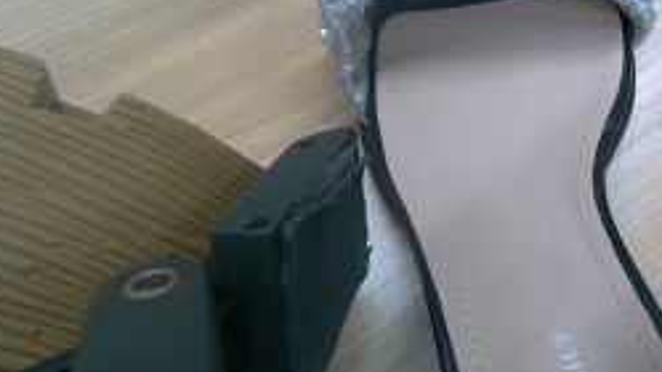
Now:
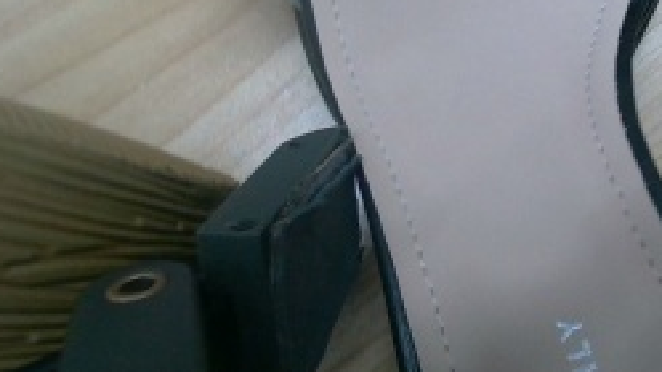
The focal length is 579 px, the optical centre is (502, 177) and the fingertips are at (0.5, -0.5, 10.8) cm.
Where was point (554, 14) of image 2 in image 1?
[549, 137]
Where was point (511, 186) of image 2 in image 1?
[520, 246]
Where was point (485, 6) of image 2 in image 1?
[500, 129]
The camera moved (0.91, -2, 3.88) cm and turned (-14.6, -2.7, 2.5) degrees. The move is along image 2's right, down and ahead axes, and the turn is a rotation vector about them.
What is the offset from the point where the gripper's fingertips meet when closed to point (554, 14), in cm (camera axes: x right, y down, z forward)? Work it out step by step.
Match in image 1: (549, 137)
Lens distortion: small
Without the rotation = (549, 137) rotated by (14.6, 2.7, -2.5) degrees = (575, -21)
Shift in y = -21 - 14 = -35 px
Pixels from centre = -21 - 177 = -198 px
Depth = (focal length * move down - pixels from centre * move ahead) / shift = (579 * (-2) - (-198) * 3.88) / (-35) = (-1158 - (-768.24)) / (-35) = -389.76 / (-35) = 11.1 cm
Right of the camera = (x - centre x) * depth / focal length = (554 - 502) * 11.1 / 579 = 1.0 cm
Down from the camera = (y - centre y) * depth / focal length = (14 - 177) * 11.1 / 579 = -3.1 cm
Offset = (right, down, depth) - fingertips = (1.0, -3.1, 11.1) - (0.5, -0.5, 10.8) = (0.5, -2.6, 0.3) cm
Would the fingertips close on that exact spot? no
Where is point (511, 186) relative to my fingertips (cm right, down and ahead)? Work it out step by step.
Match in image 1: (520, 246)
Lens distortion: small
Without the rotation = (520, 246) rotated by (14.6, 2.7, -2.5) degrees = (547, 96)
Shift in y = 96 - 186 = -90 px
Pixels from centre = 96 - 177 = -81 px
Depth = (focal length * move down - pixels from centre * move ahead) / shift = (579 * (-2) - (-81) * 3.88) / (-90) = (-1158 - (-314.28)) / (-90) = -843.72 / (-90) = 9.4 cm
Right of the camera = (x - centre x) * depth / focal length = (511 - 502) * 9.4 / 579 = 0.1 cm
Down from the camera = (y - centre y) * depth / focal length = (186 - 177) * 9.4 / 579 = 0.1 cm
Offset = (right, down, depth) - fingertips = (0.1, 0.1, 9.4) - (0.5, -0.5, 10.8) = (-0.4, 0.6, -1.4) cm
Would the fingertips close on that exact spot? yes
